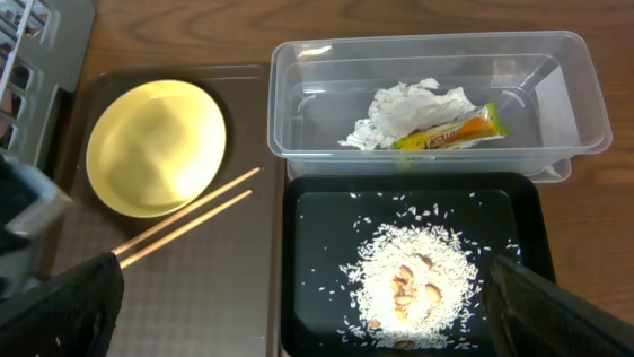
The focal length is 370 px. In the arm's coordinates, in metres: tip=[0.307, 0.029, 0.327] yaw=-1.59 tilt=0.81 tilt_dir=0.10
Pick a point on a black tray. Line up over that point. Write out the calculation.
Black tray: pixel (495, 216)
Where the gripper would land: (335, 293)
Error right in the picture ≈ 0.181 m
Error up in the picture ≈ 0.082 m
Picture right, in the arm's axes = (cos(yaw), sin(yaw)) = (cos(-1.59), sin(-1.59)) = (-0.019, -1.000)
Picture up, in the arm's axes = (-sin(yaw), cos(yaw)) = (1.000, -0.019)
Move = error right × picture right + error up × picture up = 0.181 × (-0.019, -1.000) + 0.082 × (1.000, -0.019) = (0.079, -0.183) m
Target = tip + move = (0.307, 0.029) + (0.079, -0.183) = (0.386, -0.154) m
Distance to move = √(0.079² + (-0.183)²) = 0.199 m
Lined up already (within 0.02 m)? 0.199 ≥ 0.02, so no
